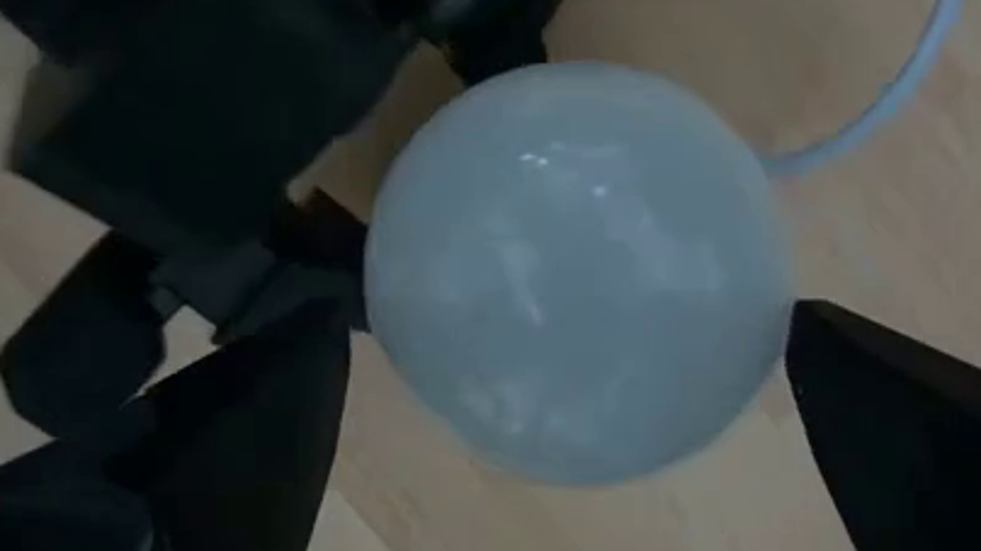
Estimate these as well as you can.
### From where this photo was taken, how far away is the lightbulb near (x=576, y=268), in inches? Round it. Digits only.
4

